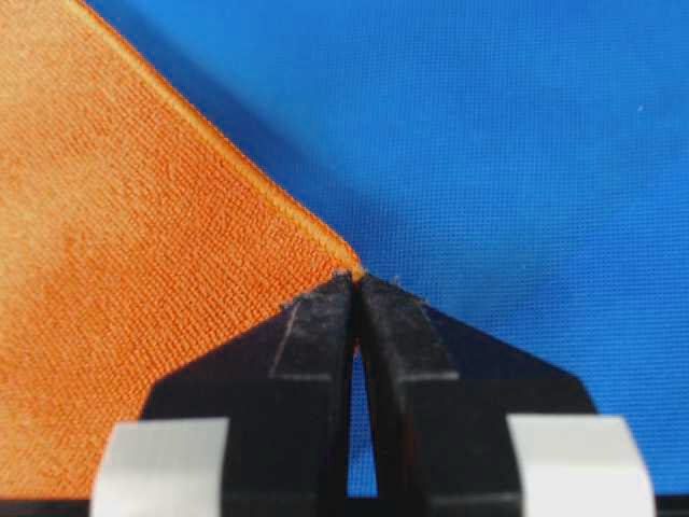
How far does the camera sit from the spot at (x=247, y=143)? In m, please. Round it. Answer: 0.22m
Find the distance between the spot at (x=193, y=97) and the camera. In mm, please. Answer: 224mm
